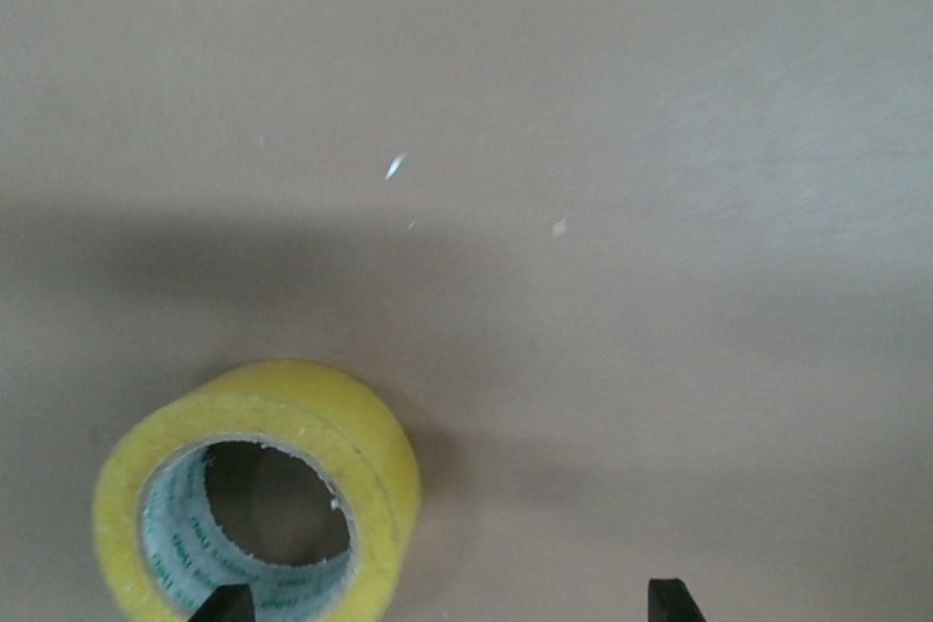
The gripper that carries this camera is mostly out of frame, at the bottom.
Is the tape at column 165, row 550 further left than the gripper is? Answer yes or no.
=> Yes
How deep is the tape at column 165, row 550 relative to the fingertips, in the gripper's pointing direction? (Unit: inches) Reply in plain English.
=> About 3.3 inches along the axis.
